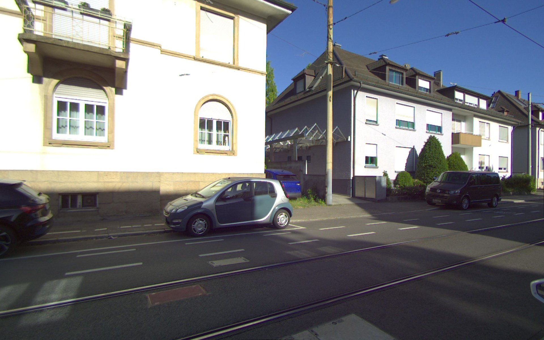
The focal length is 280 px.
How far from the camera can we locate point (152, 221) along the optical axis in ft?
28.7

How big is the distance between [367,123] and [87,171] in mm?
15630

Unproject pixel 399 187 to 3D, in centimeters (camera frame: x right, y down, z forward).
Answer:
(808, 93, 1791)

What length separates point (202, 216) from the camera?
7319 mm

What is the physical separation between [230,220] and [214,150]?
4.17 meters

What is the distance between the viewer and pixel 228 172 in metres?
11.4

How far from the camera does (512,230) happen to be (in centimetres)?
778

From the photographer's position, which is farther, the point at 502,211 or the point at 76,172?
the point at 502,211

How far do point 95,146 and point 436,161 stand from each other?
63.5 ft

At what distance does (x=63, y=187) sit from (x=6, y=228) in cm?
341

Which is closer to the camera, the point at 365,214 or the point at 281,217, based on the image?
the point at 281,217

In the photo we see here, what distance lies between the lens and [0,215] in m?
5.18

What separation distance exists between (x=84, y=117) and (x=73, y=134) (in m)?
0.74

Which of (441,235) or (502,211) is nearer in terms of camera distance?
(441,235)

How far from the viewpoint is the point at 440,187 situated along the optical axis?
1458 centimetres

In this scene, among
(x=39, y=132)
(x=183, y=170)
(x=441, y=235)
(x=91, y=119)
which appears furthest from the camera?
(x=183, y=170)

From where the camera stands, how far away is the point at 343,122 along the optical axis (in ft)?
59.3

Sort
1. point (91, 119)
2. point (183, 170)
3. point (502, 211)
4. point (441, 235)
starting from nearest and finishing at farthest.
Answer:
point (441, 235)
point (91, 119)
point (183, 170)
point (502, 211)

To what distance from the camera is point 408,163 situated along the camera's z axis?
2085cm

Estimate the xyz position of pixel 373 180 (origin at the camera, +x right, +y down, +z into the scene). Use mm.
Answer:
(5757, 469, 16104)

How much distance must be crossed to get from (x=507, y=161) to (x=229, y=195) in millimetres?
33981

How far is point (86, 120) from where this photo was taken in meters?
8.96

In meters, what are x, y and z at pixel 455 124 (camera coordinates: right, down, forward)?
(16.67, -4.20, 25.59)
